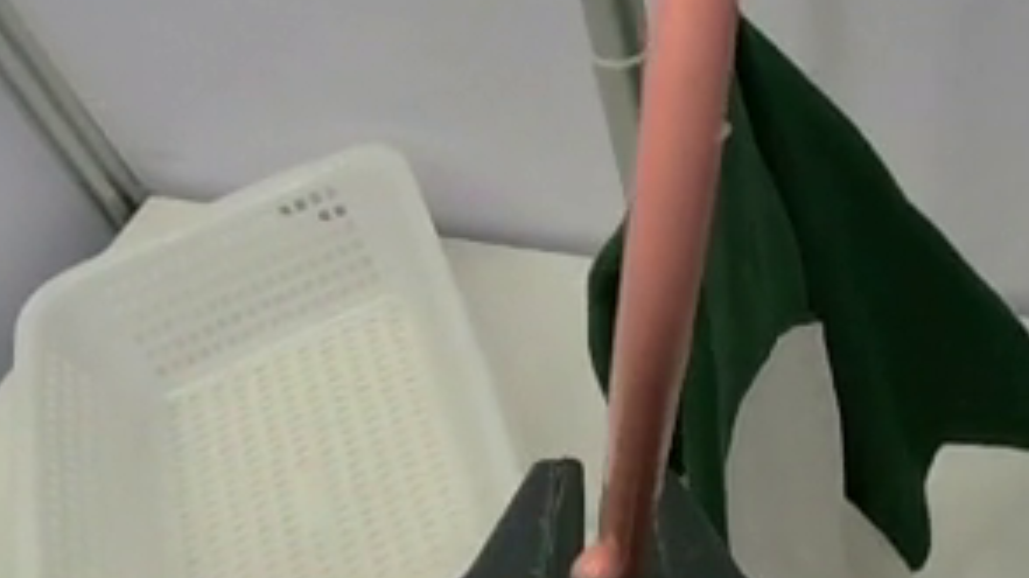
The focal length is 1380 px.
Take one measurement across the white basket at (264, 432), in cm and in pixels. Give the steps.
Real size ≈ 26.5 cm
Opposite edges: (18, 545), (483, 369)
Apparent size = √((483 - 18)² + (545 - 369)²) = 497 px
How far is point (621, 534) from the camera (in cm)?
11.6
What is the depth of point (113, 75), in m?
0.973
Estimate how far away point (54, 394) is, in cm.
82.0
